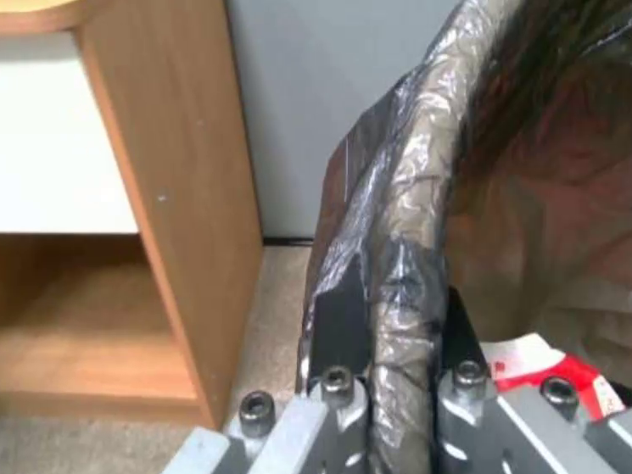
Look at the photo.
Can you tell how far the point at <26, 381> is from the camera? 58.7 cm
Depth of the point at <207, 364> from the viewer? 55.4 cm
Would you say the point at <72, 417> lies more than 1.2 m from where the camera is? No
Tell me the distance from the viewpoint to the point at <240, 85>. 70.2 cm
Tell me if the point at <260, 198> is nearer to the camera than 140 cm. Yes
